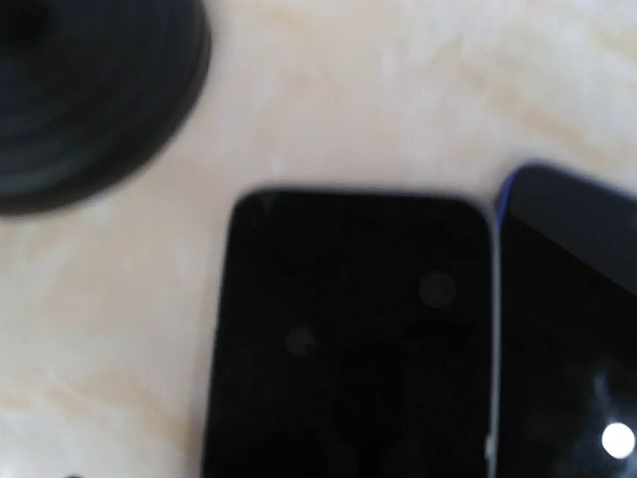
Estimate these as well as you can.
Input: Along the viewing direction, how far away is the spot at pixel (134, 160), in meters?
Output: 0.141
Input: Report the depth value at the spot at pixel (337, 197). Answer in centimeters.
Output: 14.1
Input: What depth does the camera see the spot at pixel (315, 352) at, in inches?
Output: 5.0
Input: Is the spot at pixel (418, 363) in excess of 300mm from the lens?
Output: no
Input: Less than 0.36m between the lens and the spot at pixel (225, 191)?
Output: yes
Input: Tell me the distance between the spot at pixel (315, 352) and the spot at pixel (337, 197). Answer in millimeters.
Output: 43
